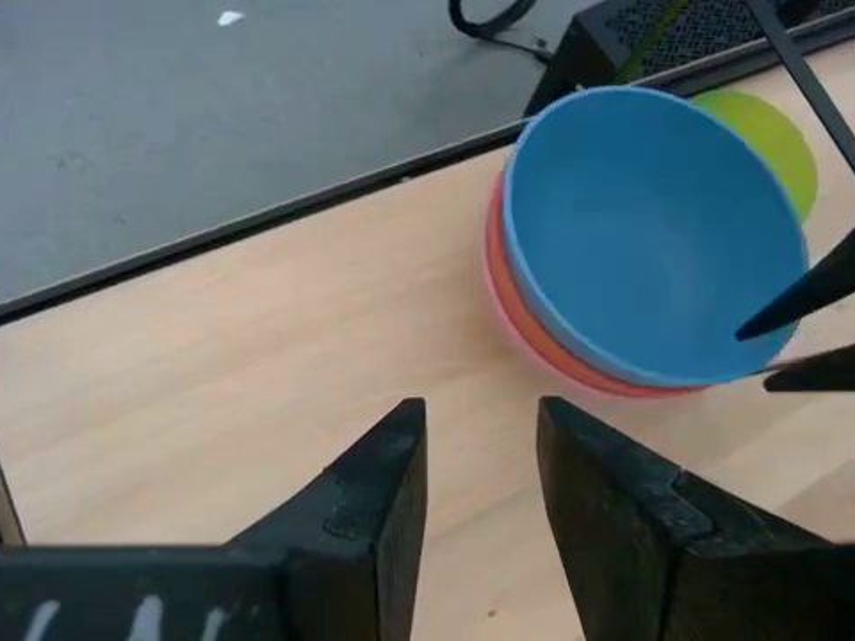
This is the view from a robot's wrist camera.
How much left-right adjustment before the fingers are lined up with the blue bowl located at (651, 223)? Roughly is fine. Maybe 107 mm right.
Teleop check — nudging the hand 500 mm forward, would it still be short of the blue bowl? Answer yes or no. No.
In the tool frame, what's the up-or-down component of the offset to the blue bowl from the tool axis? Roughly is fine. Target offset 1 mm up.
